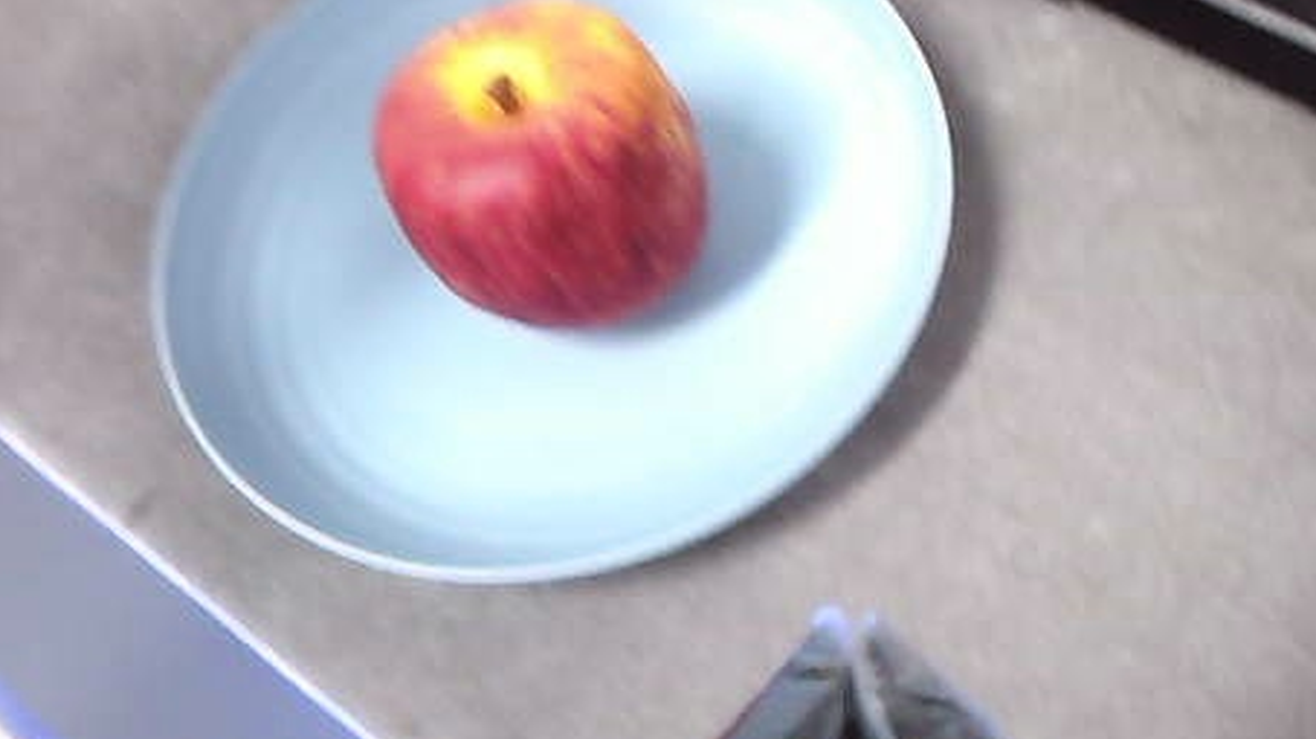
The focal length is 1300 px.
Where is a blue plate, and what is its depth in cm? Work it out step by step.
Pixel: (433, 439)
Edges: (197, 439), (910, 32)
Span in the image = √((910 - 197)² + (439 - 32)²) = 821 px
Actual span ≈ 19.8 cm
Depth = focal length · actual span / span in the image = 1300 · 19.8 / 821 = 31.4 cm
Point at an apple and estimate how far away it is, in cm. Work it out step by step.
Pixel: (534, 149)
Edges: (470, 19), (619, 317)
Span in the image = √((619 - 470)² + (317 - 19)²) = 333 px
Actual span ≈ 7.2 cm
Depth = focal length · actual span / span in the image = 1300 · 7.2 / 333 = 28.1 cm
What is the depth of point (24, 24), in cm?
39.7
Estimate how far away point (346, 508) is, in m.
0.303
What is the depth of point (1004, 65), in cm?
35.9
